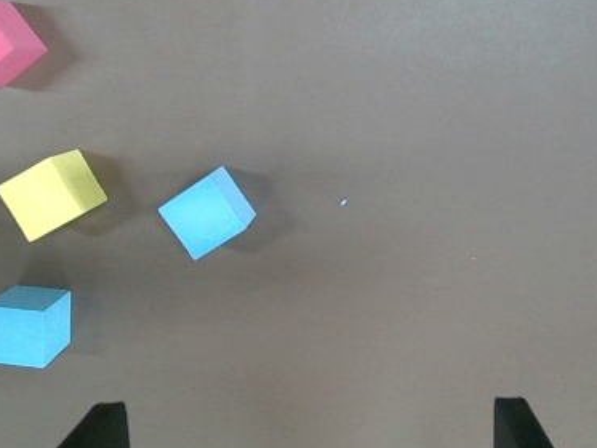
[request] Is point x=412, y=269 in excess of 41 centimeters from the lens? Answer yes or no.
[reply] Yes
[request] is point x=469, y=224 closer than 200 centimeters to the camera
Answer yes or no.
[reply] Yes
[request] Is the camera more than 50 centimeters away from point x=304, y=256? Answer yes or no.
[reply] Yes
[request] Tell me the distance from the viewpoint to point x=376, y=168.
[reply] About 61.8 centimeters
